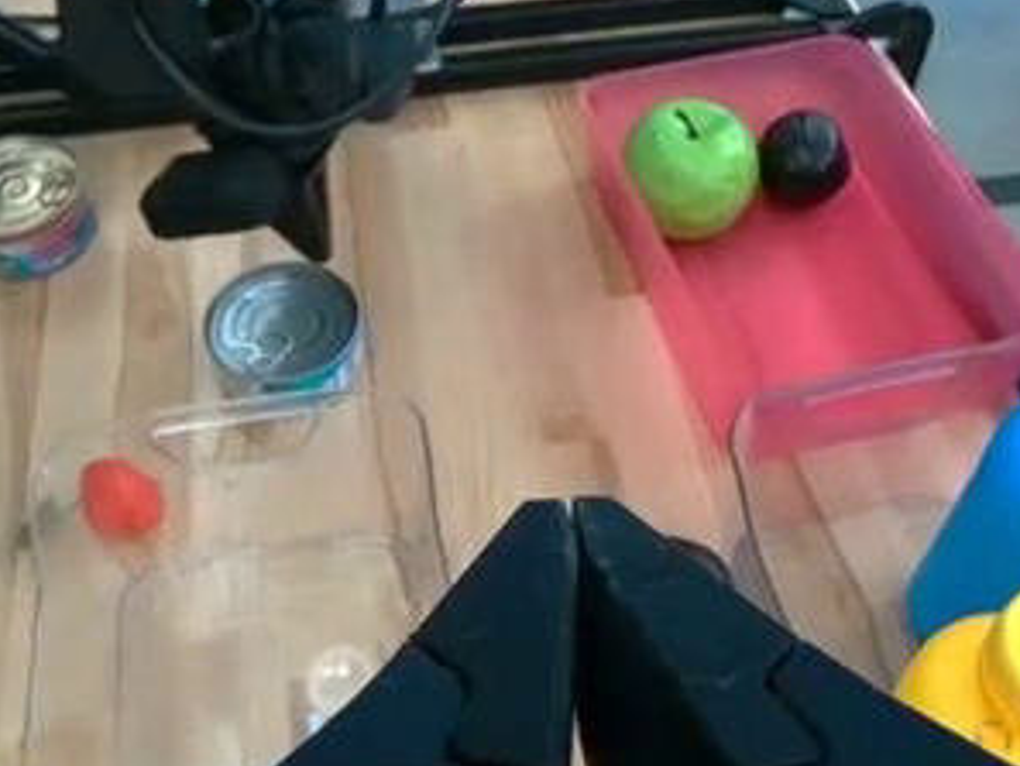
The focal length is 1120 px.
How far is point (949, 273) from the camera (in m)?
0.647
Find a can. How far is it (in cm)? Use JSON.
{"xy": [18, 211], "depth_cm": 65.1}
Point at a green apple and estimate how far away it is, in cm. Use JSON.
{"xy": [688, 142], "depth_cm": 63.6}
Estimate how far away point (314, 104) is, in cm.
53.3
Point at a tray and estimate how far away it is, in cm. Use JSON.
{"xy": [850, 286], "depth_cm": 66.1}
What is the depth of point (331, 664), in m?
0.521
